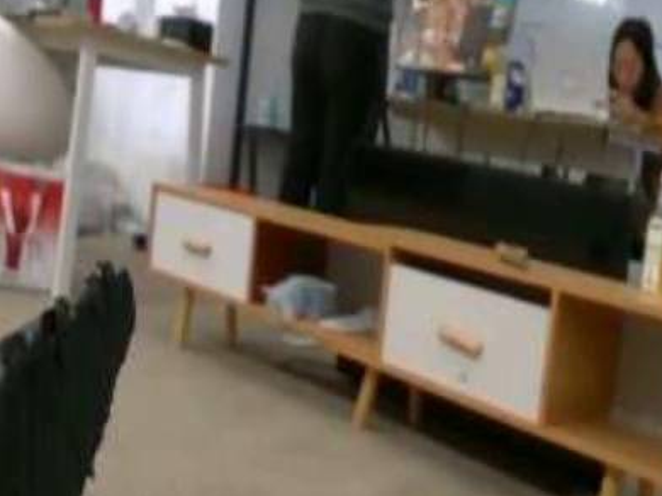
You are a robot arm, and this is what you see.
Find the depth of the spot at 581,128. (in metres) Reply in plain English. Somewhere near 3.02 metres.
The spot at 355,87 or the spot at 313,264: which one is nearer the camera? Reply in plain English. I'd say the spot at 313,264.
How far does the spot at 379,298 lie from the point of view of this shot? (in metres) Reply in plain English. Depth: 2.19 metres.
How long would a straight line from the spot at 379,298 to the spot at 355,87 be? (in metres) Reply in plain English. It comes to 0.85 metres.
Range to the spot at 7,118? (in metres) Reply in plain English. Estimated at 3.04 metres.
Quick one: depth of the spot at 645,82? (in metres) Reply in plain English. Maybe 3.42 metres.
